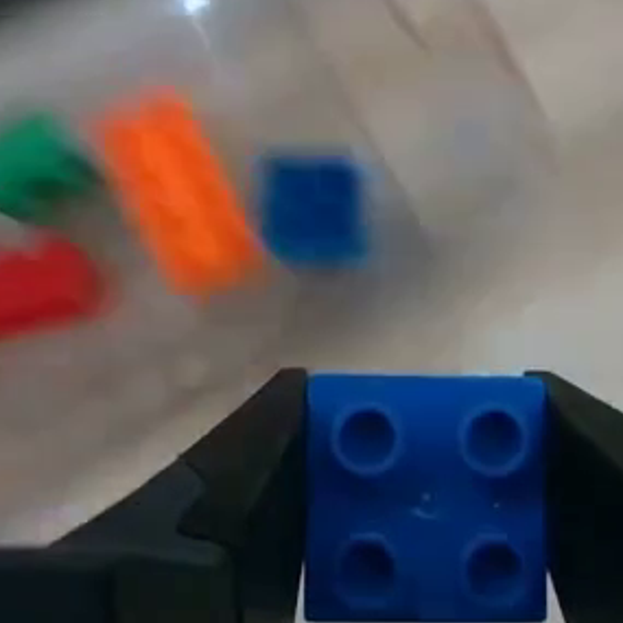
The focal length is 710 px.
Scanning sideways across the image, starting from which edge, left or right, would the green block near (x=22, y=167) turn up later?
right
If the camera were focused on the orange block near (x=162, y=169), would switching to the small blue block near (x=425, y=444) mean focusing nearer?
yes
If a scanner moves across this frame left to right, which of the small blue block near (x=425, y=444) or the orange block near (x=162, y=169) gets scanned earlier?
the orange block
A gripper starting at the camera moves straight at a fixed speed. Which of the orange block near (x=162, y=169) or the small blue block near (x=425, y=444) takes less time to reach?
the small blue block
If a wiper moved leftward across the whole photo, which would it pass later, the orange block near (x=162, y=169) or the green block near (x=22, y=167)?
the green block
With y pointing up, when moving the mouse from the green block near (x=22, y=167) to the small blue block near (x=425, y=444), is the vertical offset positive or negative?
negative
